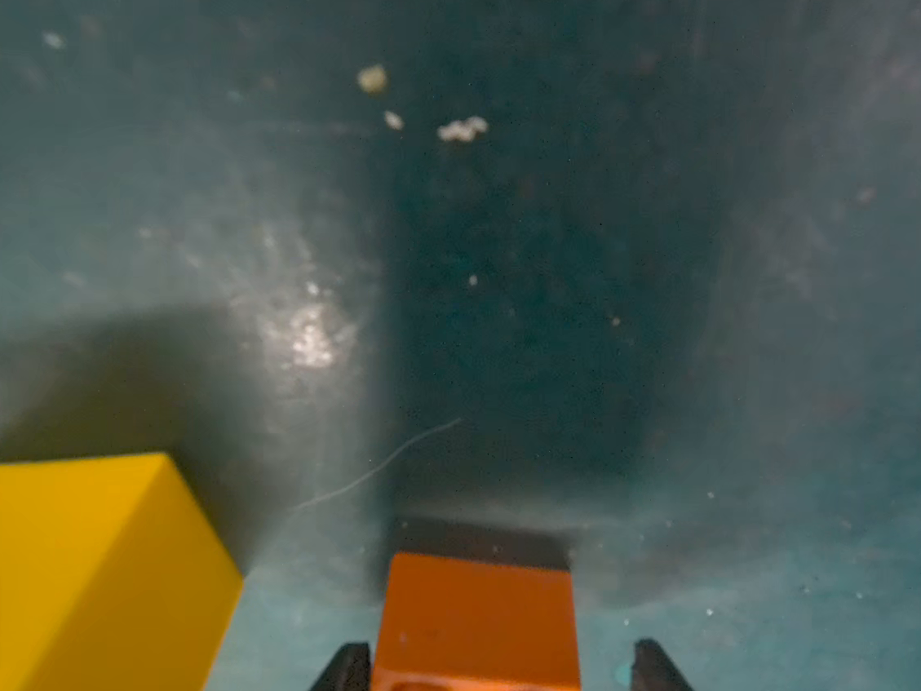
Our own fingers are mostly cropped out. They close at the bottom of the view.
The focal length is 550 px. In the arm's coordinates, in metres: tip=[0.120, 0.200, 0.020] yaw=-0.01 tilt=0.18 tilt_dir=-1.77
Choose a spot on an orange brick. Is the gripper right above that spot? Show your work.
Orange brick: pixel (473, 646)
Spot straight below the gripper: (483, 681)
Error right in the image ≈ -0.001 m
Error up in the image ≈ 0.018 m
Image right, in the arm's axes = (cos(yaw), sin(yaw)) = (cos(-0.01), sin(-0.01)) = (1.000, -0.010)
Image up, in the arm's axes = (-sin(yaw), cos(yaw)) = (0.010, 1.000)
Move = error right × image right + error up × image up = -0.001 × (1.000, -0.010) + 0.018 × (0.010, 1.000) = (-0.001, 0.018) m
Goal = tip + move = (0.120, 0.200) + (-0.001, 0.018) = (0.119, 0.218) m
Distance to move = √((-0.001)² + 0.018²) = 0.018 m
Lined up (within 0.02 m)? 0.018 < 0.02, so yes
